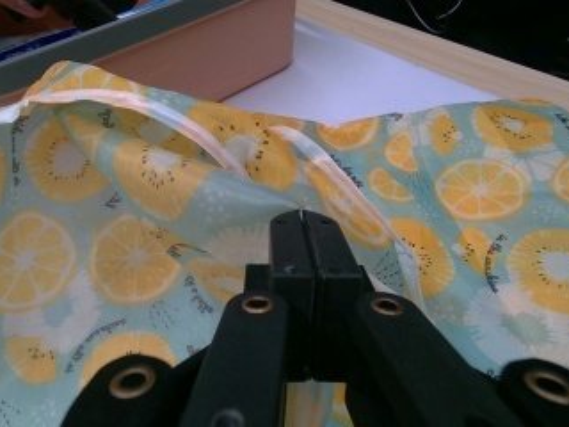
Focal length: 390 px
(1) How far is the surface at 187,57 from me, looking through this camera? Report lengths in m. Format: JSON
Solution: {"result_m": 0.268}
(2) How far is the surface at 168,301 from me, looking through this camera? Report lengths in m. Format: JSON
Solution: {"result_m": 0.183}
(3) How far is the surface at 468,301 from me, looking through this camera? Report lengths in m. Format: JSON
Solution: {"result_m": 0.192}
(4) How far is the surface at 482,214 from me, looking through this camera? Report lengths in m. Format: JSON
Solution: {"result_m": 0.230}
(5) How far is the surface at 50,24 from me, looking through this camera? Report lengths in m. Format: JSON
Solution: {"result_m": 0.317}
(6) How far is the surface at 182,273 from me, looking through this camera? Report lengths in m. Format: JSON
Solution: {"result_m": 0.190}
